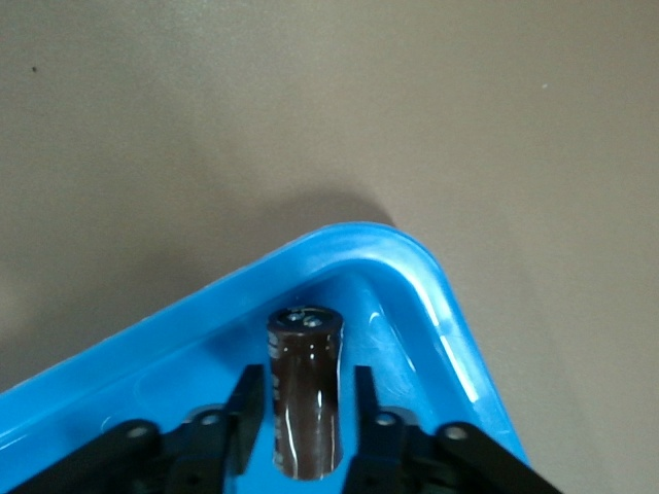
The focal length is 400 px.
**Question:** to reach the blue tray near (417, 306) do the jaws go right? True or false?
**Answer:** True.

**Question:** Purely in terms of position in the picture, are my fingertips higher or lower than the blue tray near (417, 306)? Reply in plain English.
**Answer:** In the picture, the fingertips appear lower than the blue tray near (417, 306).

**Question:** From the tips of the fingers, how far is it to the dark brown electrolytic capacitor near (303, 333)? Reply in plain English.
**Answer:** The separation between the fingertips and the dark brown electrolytic capacitor near (303, 333) measures 0.053 m.

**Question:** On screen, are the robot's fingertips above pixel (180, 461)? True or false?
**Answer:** True.

